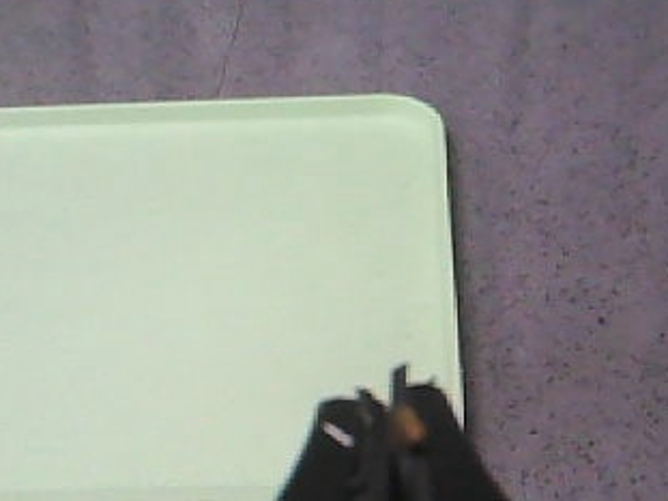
> depth from camera for the spot at 31,317
(in centimetres)
around 44.9 centimeters
> depth from camera for the spot at 293,409
(in centimetres)
around 40.2 centimeters
> Depth estimate for the spot at 507,5, please. (in centimetres)
around 66.1 centimeters
> How much extra depth does the spot at 183,237 have over the spot at 525,480? (in centimetres)
around 11.2 centimeters
> Depth check: which is nearer the camera, the spot at 346,138 or the spot at 658,431?
the spot at 658,431
